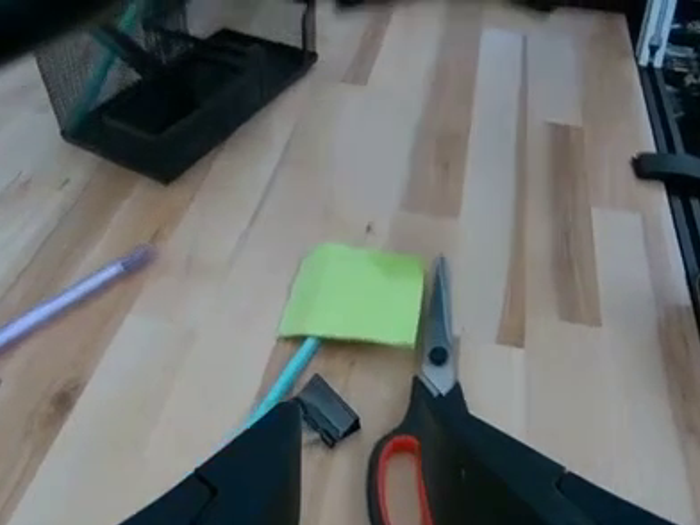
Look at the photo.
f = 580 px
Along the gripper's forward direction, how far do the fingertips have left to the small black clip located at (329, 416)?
6.0 inches

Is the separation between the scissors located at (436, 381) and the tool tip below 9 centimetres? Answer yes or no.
no

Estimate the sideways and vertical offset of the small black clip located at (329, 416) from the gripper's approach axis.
0.1 inches to the left, then 3.2 inches down

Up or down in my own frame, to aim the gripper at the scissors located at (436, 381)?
down

